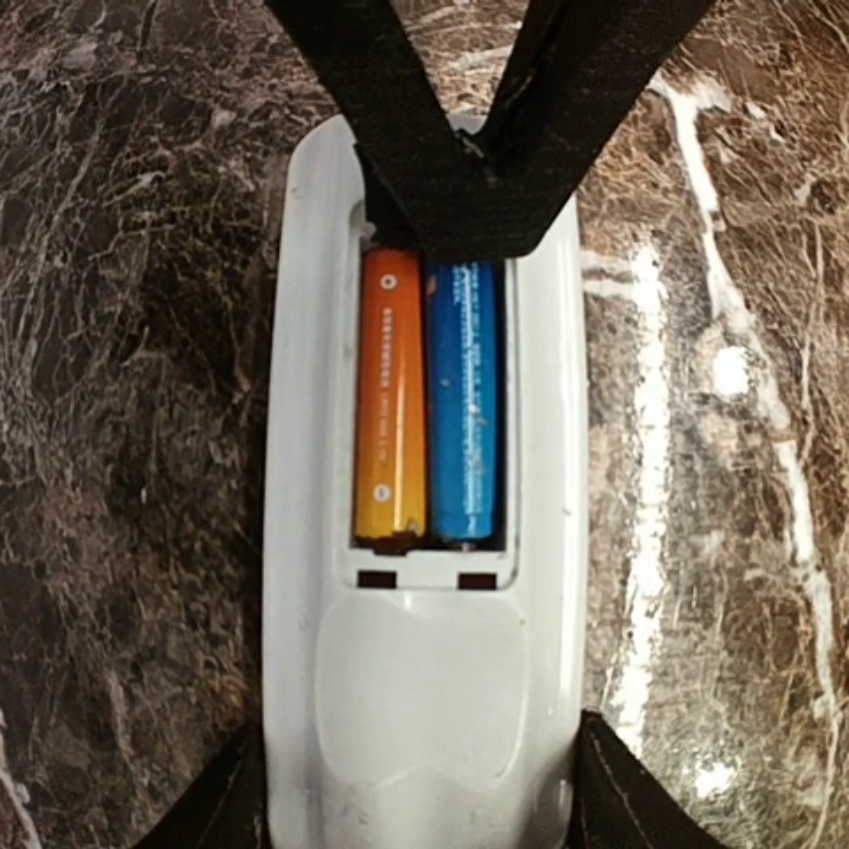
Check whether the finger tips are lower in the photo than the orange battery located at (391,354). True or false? True.
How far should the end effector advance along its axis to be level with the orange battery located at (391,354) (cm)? 2.0
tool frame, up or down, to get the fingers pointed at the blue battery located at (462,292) up
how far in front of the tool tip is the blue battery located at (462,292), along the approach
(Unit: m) 0.024
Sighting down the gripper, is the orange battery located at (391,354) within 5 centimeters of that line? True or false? False.
